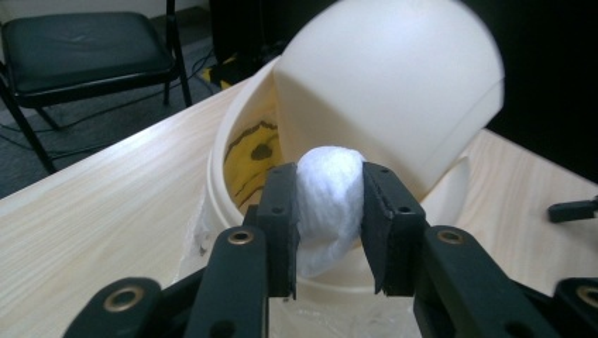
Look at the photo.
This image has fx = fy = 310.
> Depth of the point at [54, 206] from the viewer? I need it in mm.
Roughly 275 millimeters
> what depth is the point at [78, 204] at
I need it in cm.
Roughly 27.9 centimeters
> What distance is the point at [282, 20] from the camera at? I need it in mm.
Roughly 1137 millimeters
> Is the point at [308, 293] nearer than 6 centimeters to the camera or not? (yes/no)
No
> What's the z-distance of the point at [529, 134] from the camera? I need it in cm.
Roughly 56.2 centimeters
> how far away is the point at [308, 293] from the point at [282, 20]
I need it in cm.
Roughly 119.1 centimeters
